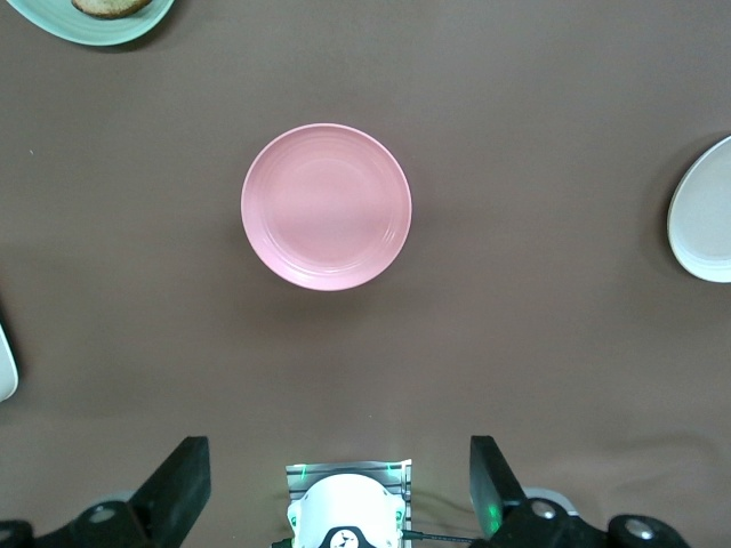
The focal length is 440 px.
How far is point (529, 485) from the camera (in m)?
0.71
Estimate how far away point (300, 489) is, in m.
0.69
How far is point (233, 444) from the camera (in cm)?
65.5
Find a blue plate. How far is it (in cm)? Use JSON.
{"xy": [87, 25], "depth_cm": 44.9}
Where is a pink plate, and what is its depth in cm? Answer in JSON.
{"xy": [326, 199], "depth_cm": 53.3}
